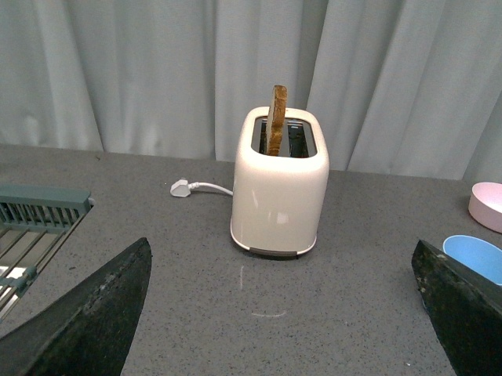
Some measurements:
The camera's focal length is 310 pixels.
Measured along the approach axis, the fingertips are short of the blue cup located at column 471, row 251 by 23.3 cm.
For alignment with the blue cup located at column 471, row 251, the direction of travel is right.
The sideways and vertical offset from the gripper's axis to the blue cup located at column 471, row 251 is 27.8 cm to the right and 19.8 cm down.
